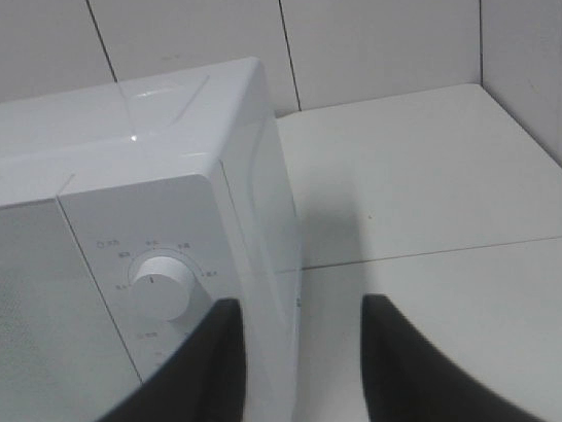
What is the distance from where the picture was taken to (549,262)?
399mm

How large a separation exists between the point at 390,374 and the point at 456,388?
18 millimetres

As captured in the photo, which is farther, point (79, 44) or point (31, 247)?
point (79, 44)

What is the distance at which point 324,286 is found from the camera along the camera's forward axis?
0.43 meters

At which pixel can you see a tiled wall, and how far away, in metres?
(376,32), 0.726 metres

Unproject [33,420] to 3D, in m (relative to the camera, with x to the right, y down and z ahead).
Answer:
(-0.137, 0.116, 0.296)

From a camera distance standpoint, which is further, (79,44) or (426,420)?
(79,44)

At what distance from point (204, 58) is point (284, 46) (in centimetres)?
11.6

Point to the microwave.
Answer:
[171,176]

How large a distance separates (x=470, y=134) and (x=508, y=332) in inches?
13.56

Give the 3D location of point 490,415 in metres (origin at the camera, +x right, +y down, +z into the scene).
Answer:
(0.030, 0.029, 0.074)

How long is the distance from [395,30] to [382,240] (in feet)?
1.28

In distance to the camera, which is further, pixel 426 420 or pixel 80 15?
pixel 80 15

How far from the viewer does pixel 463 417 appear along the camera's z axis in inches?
2.87

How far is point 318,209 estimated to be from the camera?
0.53 metres

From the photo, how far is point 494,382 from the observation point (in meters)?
0.32

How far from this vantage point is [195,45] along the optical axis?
0.73m

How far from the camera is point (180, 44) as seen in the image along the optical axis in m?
0.73

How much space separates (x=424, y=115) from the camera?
28.02 inches
